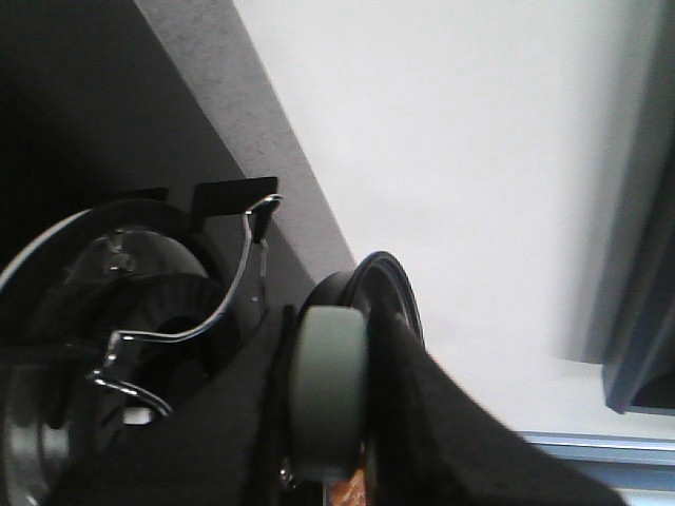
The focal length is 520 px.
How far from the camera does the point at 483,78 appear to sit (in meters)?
0.396

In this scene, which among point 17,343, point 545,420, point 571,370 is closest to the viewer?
point 17,343

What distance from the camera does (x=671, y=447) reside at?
1.021 metres

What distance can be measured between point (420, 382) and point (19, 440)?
16.8 cm

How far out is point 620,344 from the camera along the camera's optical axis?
0.633m

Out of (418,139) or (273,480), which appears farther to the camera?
(418,139)

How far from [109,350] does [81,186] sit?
0.102 metres

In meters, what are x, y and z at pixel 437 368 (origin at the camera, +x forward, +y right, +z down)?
(0.093, 0.018, 0.025)

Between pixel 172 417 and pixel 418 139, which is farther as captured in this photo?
pixel 418 139

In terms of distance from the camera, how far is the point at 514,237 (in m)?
0.555

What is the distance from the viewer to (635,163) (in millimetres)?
441

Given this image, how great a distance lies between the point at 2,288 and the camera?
0.185 meters

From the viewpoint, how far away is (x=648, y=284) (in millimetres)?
493

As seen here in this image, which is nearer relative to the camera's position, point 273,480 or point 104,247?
point 273,480

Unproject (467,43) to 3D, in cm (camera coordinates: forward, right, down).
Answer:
(37.3, 9.3, -13.3)

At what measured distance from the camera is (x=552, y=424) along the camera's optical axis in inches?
40.37

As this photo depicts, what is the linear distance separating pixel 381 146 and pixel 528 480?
0.426 m

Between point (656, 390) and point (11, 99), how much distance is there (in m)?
0.796

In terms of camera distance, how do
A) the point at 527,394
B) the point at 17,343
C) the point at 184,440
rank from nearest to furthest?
the point at 184,440, the point at 17,343, the point at 527,394

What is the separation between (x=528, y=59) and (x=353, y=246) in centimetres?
30.5

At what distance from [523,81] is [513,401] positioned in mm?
740

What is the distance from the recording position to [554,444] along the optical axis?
42.89 inches

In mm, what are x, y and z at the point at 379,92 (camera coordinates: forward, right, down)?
(422, 33, -112)
